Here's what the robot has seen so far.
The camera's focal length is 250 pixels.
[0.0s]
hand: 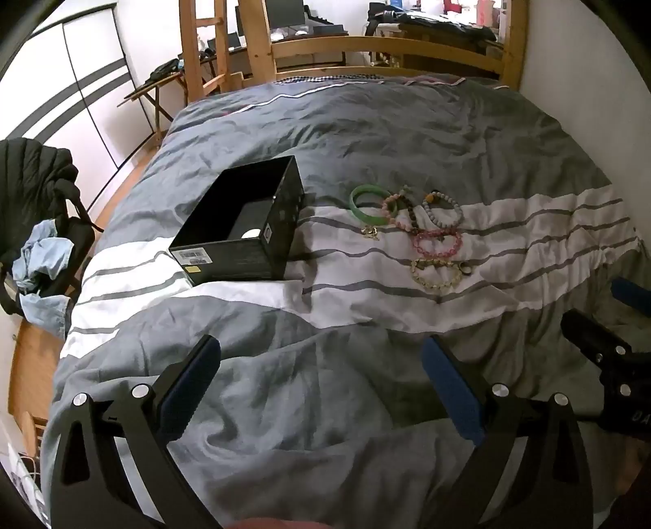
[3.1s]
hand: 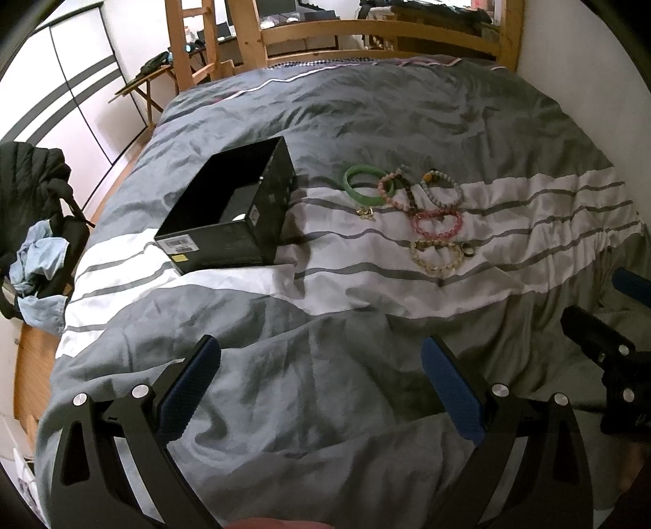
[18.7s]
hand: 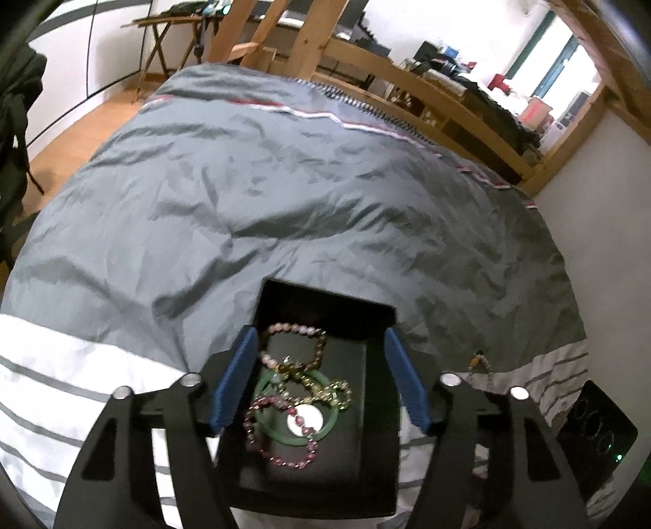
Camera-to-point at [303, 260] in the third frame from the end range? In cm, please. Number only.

30.0

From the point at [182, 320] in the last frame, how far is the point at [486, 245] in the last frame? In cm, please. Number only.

54.1

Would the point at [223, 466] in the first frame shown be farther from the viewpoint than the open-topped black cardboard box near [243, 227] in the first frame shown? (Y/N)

N

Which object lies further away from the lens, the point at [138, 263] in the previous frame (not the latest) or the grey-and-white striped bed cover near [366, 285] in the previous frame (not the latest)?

point at [138, 263] in the previous frame (not the latest)

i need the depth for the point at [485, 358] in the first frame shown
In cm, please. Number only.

22.4

